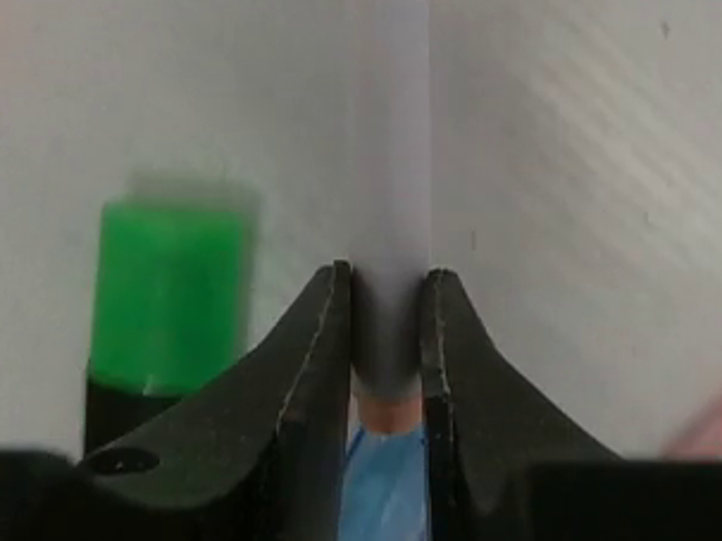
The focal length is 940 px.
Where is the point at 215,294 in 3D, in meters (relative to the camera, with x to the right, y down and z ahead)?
(-0.026, 0.004, 0.174)

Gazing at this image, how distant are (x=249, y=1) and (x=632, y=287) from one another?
0.300ft

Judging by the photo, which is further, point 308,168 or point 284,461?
point 308,168

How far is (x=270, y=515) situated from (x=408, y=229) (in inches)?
3.28

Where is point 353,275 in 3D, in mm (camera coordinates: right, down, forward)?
(-1, 1, 150)

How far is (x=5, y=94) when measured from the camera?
0.180 meters

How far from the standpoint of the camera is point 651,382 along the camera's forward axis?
0.603 feet

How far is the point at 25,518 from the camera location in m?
0.036

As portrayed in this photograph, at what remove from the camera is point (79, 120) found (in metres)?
0.180

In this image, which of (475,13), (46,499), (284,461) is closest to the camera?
(46,499)

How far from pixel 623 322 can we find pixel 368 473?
5.7cm

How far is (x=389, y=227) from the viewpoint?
0.146 meters

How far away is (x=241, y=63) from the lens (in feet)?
0.575

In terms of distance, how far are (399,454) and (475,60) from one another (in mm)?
76

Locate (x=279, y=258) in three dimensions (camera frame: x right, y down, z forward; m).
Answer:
(-0.015, -0.003, 0.184)

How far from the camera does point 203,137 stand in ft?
0.588

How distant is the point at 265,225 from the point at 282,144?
0.63 inches

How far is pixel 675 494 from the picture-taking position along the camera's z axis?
0.033m

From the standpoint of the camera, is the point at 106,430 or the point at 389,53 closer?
the point at 389,53

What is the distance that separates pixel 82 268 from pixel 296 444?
0.383 ft

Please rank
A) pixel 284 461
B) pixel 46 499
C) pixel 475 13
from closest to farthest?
pixel 46 499, pixel 284 461, pixel 475 13

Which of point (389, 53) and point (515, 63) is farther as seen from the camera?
point (515, 63)

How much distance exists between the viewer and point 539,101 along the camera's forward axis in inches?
6.81
